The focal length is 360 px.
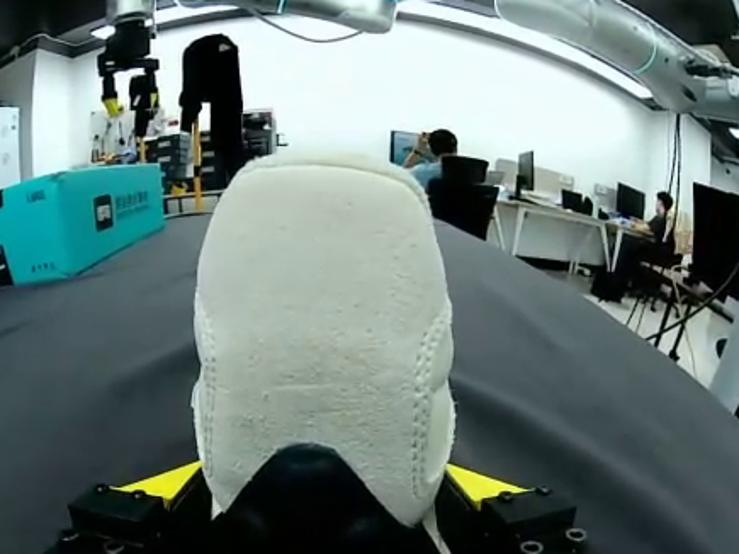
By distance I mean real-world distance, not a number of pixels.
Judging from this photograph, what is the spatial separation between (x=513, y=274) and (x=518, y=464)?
367 millimetres

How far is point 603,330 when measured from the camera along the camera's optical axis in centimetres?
30.8

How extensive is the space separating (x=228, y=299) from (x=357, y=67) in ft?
11.47

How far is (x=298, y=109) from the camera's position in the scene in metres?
2.97

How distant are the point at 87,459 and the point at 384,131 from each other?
3.38 m

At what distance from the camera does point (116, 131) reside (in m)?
2.70

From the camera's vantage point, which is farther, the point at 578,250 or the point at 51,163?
the point at 578,250

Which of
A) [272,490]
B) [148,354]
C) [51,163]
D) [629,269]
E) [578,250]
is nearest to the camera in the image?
[272,490]

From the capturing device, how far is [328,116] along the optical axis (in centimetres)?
303.4

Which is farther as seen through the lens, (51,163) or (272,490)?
(51,163)

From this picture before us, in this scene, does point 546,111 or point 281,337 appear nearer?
point 281,337

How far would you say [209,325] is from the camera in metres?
0.06

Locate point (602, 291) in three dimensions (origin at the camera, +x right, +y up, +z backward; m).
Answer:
(2.346, -0.045, -3.061)

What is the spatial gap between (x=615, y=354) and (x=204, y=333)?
0.32 m

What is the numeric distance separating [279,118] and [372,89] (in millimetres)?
891

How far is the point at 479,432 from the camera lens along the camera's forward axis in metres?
0.16

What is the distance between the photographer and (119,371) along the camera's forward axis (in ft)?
0.61

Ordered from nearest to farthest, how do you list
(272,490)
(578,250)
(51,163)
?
(272,490)
(51,163)
(578,250)

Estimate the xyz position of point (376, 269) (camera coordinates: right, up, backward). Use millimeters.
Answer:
(1, 1, -65)

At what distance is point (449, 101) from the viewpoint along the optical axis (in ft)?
10.36

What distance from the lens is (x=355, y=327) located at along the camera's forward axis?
0.06 m

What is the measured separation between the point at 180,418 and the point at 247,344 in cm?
13.2

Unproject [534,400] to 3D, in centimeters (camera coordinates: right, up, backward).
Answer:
(10.2, -7.0, -19.3)
